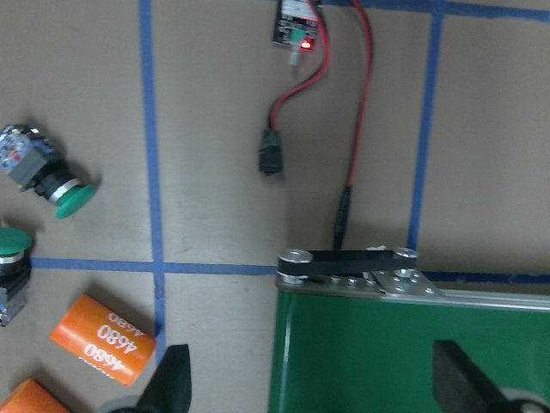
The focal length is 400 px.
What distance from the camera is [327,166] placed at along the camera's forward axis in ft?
1.175

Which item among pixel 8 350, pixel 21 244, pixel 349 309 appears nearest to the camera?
pixel 349 309

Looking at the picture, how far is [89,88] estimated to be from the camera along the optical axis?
333mm

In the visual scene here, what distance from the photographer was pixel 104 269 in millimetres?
372

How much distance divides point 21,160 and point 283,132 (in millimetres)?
213

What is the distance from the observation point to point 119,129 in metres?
0.342

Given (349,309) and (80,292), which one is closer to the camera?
(349,309)

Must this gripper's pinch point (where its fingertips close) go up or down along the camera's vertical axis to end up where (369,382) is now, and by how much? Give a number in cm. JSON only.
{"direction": "down", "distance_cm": 8.6}

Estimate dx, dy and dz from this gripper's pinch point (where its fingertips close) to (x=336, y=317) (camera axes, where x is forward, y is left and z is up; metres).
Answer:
(0.153, -0.034, -0.028)

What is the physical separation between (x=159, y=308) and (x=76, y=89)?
0.688 feet

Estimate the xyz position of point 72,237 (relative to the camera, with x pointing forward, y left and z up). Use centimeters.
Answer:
(36.4, 18.7, -2.6)

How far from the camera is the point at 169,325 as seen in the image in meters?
0.388

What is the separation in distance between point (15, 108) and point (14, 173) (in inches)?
2.29

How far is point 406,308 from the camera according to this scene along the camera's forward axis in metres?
0.315

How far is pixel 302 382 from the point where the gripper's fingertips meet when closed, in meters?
0.185

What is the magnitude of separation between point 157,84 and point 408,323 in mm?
283

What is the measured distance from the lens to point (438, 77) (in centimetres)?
34.6

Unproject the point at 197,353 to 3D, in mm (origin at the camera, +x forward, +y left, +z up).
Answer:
(395, 79, -144)

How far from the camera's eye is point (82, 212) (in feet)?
1.176

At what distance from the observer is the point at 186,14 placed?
1.059ft

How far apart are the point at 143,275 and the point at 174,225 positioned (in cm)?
5.8

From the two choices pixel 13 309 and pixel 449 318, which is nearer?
pixel 449 318

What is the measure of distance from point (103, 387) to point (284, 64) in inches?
14.15

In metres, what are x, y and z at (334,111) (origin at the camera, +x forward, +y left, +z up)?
(0.347, -0.050, 0.084)

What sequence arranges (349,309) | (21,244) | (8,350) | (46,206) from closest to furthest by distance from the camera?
(349,309) < (21,244) < (46,206) < (8,350)

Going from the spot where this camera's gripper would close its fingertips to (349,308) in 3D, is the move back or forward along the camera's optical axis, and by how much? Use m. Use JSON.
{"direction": "forward", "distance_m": 0.152}

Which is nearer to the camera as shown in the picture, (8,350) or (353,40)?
(353,40)
